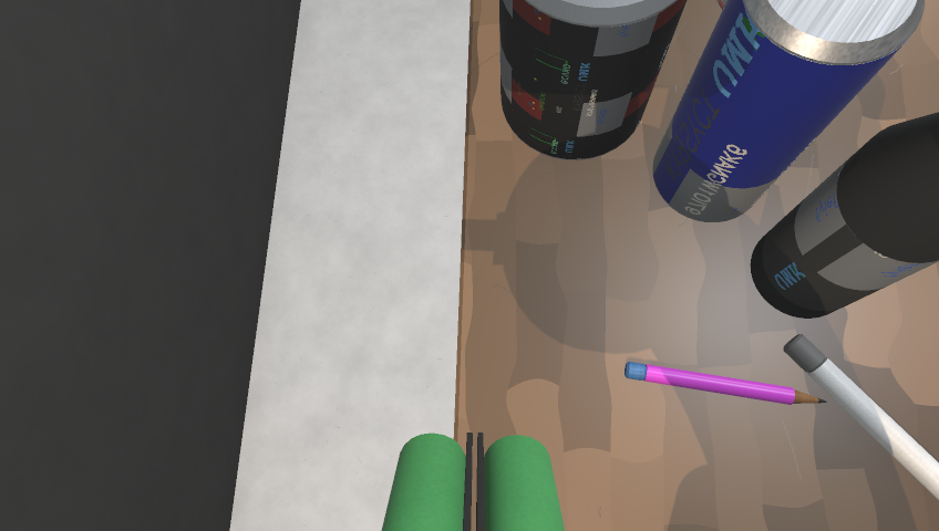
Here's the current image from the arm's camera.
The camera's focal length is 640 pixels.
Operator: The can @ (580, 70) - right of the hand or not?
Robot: yes
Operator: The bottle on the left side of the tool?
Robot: no
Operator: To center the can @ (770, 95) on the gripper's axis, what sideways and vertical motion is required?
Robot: right 9.5 centimetres, up 7.1 centimetres
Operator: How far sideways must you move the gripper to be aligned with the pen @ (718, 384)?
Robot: right 10.5 centimetres
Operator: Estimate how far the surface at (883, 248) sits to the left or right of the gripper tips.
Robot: right 13.5 centimetres
